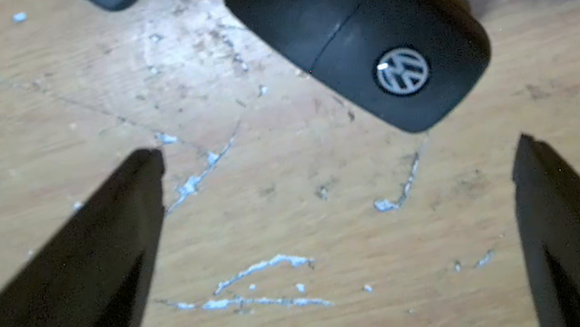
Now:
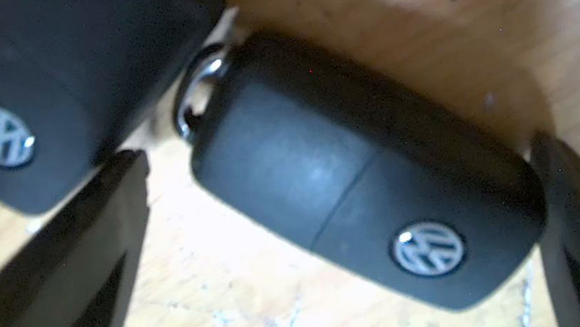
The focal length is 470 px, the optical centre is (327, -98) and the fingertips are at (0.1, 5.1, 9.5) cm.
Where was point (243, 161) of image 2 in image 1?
out of view
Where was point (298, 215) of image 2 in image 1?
[307, 36]
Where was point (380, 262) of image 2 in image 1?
[364, 80]
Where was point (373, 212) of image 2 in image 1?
[366, 36]
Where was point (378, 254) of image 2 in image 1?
[364, 72]
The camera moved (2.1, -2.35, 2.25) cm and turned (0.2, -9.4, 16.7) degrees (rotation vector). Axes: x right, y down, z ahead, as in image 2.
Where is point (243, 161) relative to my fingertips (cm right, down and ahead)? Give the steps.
Match in image 1: out of view, so can't triangulate
Depth by eye ~ 8.0 cm
Right of the camera ~ -1.4 cm
Down from the camera ~ 4.1 cm
From the fingertips = (right, down, depth) - fingertips = (-1.4, 4.1, 8.0) - (0.1, 5.1, 9.5) = (-1.5, -1.0, -1.5) cm
Between the fingers? maybe
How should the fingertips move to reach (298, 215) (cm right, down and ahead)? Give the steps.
Match in image 1: (307, 36)
Lens distortion: small
Without the rotation = (307, 36) rotated by (-0.2, 9.4, -16.7) degrees = (424, 28)
Disparity in y = 28 - 215 = -187 px
Pixels from centre = 28 - (-98) = 126 px
Depth = (focal length * move down - pixels from centre * move ahead) / disparity = (470 * (-2.35) - 126 * 2.25) / (-187) = (-1104.5 - 283.5) / (-187) = -1388 / (-187) = 7.4 cm
Right of the camera ~ -0.5 cm
Down from the camera ~ 4.6 cm
From the fingertips = (right, down, depth) - fingertips = (-0.5, 4.6, 7.4) - (0.1, 5.1, 9.5) = (-0.6, -0.5, -2.1) cm
Between the fingers? maybe
